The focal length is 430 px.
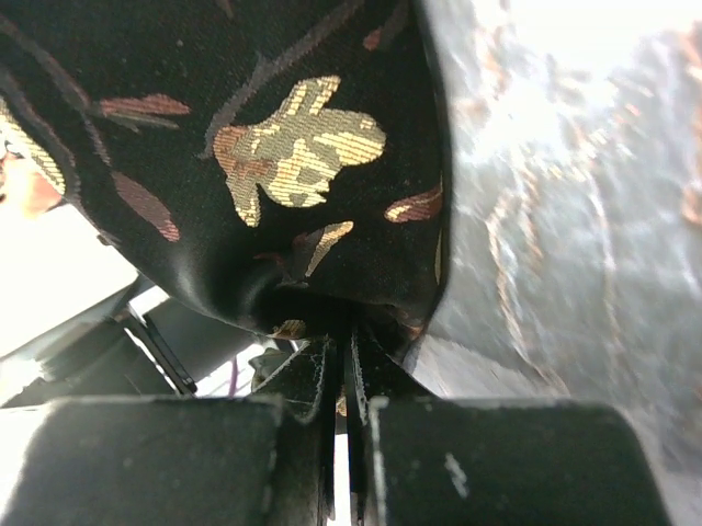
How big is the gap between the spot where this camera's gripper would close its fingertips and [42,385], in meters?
0.21

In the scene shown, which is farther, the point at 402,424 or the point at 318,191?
the point at 318,191

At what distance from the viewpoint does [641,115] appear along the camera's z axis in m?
0.05

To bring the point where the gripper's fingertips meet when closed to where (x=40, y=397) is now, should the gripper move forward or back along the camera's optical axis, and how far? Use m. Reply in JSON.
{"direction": "forward", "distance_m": 0.084}

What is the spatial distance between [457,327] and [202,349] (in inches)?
8.51

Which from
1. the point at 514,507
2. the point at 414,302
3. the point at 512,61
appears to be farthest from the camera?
the point at 414,302

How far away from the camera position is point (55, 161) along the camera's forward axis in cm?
6.8

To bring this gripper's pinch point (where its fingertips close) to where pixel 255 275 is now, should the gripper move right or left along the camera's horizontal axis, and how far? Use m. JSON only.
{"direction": "left", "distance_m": 0.018}

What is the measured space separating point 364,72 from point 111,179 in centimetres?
4.5

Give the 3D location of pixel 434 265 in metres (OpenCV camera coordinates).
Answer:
(0.018, 0.000, 0.090)

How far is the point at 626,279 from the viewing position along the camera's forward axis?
0.190 ft

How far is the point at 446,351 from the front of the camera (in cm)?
11.5

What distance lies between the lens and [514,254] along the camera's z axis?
0.07m

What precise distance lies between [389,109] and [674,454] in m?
0.07

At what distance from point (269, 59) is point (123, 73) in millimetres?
21

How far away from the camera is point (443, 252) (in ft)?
0.30

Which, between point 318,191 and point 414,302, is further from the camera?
point 414,302

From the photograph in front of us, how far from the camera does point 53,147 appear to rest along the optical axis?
0.07m

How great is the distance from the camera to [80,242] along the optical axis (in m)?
2.60

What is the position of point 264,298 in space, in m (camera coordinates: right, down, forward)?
(-0.019, 0.008, 0.098)

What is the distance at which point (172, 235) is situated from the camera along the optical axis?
0.08 meters

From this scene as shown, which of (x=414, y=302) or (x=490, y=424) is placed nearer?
(x=490, y=424)

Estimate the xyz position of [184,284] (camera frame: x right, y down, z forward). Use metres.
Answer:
(-0.034, 0.004, 0.088)

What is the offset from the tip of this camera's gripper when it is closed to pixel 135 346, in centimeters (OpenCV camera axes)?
(-12.7, 2.9, 10.8)

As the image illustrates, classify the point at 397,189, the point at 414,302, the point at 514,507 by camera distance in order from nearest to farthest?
the point at 514,507, the point at 397,189, the point at 414,302

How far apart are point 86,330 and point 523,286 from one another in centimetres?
25.8

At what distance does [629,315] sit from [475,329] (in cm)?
3.9
